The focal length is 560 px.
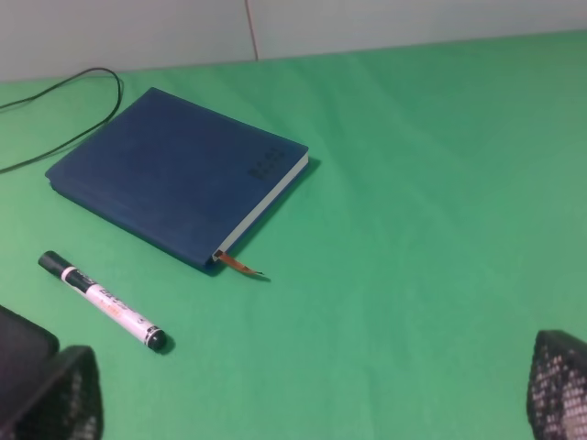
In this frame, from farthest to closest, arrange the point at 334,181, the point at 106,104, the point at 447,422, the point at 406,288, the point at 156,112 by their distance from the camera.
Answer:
1. the point at 106,104
2. the point at 156,112
3. the point at 334,181
4. the point at 406,288
5. the point at 447,422

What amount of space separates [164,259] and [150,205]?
0.181 feet

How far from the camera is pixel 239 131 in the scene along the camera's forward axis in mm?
551

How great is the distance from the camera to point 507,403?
36.2 cm

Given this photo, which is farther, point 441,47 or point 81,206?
point 441,47

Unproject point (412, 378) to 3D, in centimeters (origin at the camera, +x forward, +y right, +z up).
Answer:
(38.0, 7.9, -10.6)

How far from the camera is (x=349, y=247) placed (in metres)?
0.46

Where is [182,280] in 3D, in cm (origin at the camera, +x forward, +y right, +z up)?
(45.6, -9.2, -4.8)

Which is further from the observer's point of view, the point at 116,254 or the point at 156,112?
the point at 156,112

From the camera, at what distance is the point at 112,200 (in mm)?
509

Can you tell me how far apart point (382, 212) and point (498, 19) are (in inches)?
11.87

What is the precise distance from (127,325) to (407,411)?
210 mm

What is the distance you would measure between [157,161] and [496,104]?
34.0 cm

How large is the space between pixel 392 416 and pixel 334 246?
0.15 m

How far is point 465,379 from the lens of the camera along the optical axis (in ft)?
1.23

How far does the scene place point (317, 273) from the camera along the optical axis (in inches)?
17.55

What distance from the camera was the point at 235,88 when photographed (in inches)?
24.92

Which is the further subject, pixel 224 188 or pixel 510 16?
pixel 510 16

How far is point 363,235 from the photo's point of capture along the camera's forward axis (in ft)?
1.53

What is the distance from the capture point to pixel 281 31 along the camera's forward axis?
0.64m

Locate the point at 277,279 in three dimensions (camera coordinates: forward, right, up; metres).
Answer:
(0.447, -0.014, -0.046)

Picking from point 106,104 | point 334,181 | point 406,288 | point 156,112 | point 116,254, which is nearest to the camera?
point 406,288

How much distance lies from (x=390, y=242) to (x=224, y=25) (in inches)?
13.01
